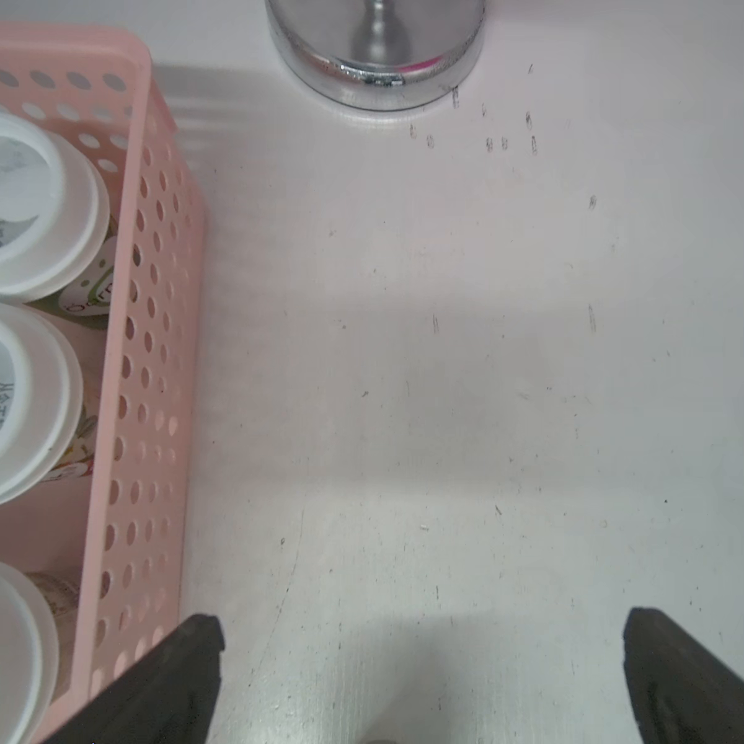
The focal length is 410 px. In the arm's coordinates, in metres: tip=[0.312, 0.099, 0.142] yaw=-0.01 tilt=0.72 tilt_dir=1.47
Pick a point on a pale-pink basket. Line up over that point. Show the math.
Pale-pink basket: at (66, 75)
Spot straight below the gripper: (383, 558)
Error right in the image ~ -0.143 m
Error up in the image ~ 0.189 m
Image right, in the arm's axes = (cos(yaw), sin(yaw)) = (cos(-0.01), sin(-0.01)) = (1.000, -0.010)
Image up, in the arm's axes = (-sin(yaw), cos(yaw)) = (0.010, 1.000)
Move = error right * image right + error up * image up = -0.143 * (1.000, -0.010) + 0.189 * (0.010, 1.000) = (-0.141, 0.190) m
Target = tip + move = (0.312, 0.099) + (-0.141, 0.190) = (0.171, 0.289) m
Length of the move = sqrt((-0.141)**2 + 0.190**2) = 0.237 m
Lined up before moving (within 0.02 m)? 0.237 >= 0.02, so no
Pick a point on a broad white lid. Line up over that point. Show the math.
Broad white lid: at (8, 261)
Spot straight below the gripper: (383, 558)
Error right in the image ~ -0.147 m
Error up in the image ~ 0.106 m
Image right, in the arm's axes = (cos(yaw), sin(yaw)) = (cos(-0.01), sin(-0.01)) = (1.000, -0.010)
Image up, in the arm's axes = (-sin(yaw), cos(yaw)) = (0.010, 1.000)
Move = error right * image right + error up * image up = -0.147 * (1.000, -0.010) + 0.106 * (0.010, 1.000) = (-0.146, 0.107) m
Target = tip + move = (0.312, 0.099) + (-0.146, 0.107) = (0.166, 0.206) m
Length of the move = sqrt((-0.146)**2 + 0.107**2) = 0.181 m
Lined up before moving (within 0.02 m)? 0.181 >= 0.02, so no
